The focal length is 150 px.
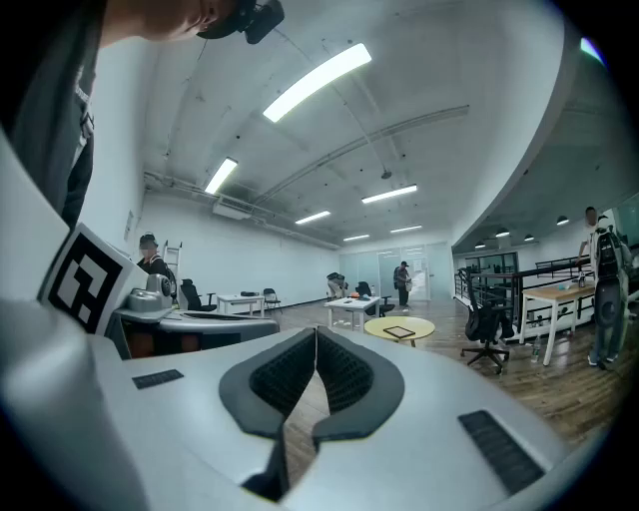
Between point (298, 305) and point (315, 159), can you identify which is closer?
point (315, 159)

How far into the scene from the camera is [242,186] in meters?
3.320

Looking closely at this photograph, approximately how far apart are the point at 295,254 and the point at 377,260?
3866 mm

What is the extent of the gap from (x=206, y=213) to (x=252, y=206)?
138.1 cm

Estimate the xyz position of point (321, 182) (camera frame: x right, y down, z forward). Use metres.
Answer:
(0.143, -1.930, 3.867)

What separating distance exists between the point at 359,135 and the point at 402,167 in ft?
5.551

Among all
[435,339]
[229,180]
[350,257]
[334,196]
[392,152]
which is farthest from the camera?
[350,257]

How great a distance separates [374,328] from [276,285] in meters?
4.470

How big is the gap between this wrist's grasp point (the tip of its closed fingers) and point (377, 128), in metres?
2.974

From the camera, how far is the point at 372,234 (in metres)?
7.087

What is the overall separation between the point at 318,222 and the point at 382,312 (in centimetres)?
482.5

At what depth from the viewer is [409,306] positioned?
4.487 metres

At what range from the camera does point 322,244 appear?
7088 millimetres

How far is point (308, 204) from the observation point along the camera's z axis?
5.112m

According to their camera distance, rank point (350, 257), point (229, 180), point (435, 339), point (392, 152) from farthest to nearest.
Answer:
point (350, 257) → point (229, 180) → point (392, 152) → point (435, 339)

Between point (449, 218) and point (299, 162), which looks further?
point (449, 218)

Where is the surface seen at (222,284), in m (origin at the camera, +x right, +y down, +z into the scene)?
(-2.656, 0.906, 3.764)

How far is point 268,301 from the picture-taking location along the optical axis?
4.442 meters

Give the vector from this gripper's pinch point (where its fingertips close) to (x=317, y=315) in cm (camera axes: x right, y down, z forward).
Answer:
(1.4, 184.6, 419.5)

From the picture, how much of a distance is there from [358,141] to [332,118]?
58.9 cm

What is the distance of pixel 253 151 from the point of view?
7.828ft

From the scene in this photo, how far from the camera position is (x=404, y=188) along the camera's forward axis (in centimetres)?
266.2

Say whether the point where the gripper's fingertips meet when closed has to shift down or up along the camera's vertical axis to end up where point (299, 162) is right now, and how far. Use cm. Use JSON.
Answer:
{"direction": "up", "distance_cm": 192.2}

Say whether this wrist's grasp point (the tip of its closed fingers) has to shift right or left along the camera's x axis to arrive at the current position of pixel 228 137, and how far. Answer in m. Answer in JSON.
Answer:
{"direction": "left", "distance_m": 1.502}

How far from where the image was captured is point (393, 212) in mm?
5825

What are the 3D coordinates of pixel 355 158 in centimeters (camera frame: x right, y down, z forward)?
(87.2, -210.7, 296.0)

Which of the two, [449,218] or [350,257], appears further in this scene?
[350,257]
